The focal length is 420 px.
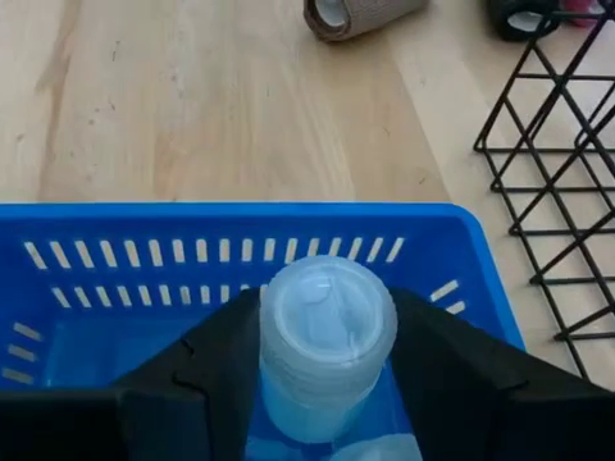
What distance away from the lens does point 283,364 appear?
0.311 feet

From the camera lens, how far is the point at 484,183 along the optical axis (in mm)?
215

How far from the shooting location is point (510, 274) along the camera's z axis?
189 millimetres

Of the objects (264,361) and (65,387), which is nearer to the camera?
(264,361)

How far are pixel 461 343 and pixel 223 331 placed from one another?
43 mm

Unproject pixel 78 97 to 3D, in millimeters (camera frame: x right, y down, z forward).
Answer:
(-116, -67, 202)

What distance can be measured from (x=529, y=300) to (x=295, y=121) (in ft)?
0.453

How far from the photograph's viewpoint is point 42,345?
13.7 cm

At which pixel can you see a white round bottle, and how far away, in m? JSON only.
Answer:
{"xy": [327, 328], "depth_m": 0.096}

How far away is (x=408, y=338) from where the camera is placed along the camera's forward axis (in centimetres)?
9.0

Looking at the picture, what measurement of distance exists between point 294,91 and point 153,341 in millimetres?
150

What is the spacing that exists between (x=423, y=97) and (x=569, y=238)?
106 mm

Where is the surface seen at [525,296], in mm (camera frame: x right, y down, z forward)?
(94, 29, 184)

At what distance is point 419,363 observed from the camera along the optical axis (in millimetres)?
85

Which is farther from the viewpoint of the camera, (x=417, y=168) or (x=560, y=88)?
(x=417, y=168)

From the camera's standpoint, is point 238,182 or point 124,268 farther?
point 238,182

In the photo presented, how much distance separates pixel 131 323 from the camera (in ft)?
0.485

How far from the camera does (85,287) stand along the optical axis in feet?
0.436
